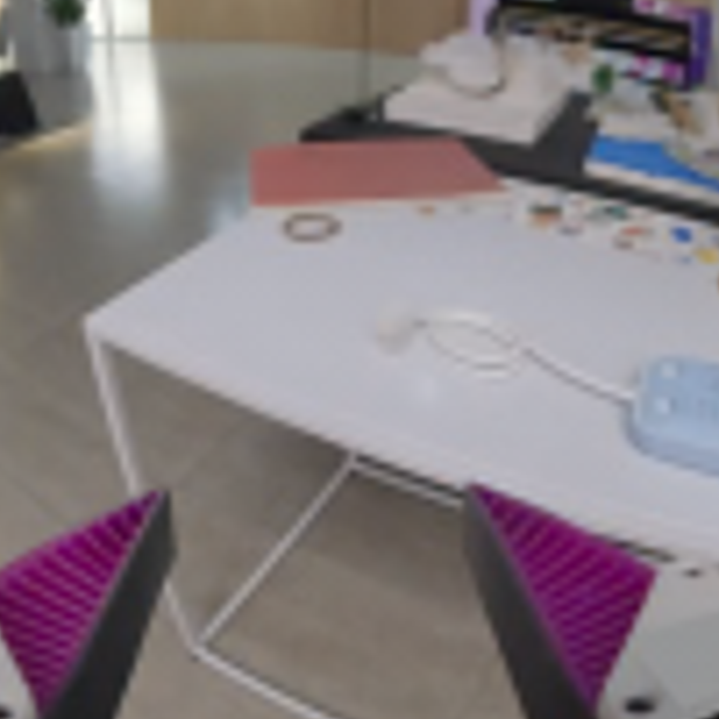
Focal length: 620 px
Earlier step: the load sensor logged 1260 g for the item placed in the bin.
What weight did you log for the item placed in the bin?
1260 g
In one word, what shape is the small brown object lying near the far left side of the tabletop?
Ring
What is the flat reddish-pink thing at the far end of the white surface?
A flat reddish-pink sheet or mat
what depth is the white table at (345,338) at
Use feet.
~1.9 feet.
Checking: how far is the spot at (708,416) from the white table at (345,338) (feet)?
~1.1 feet.
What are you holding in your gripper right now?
Nothing, the gripper is empty
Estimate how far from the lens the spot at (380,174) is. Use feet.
~3.0 feet.
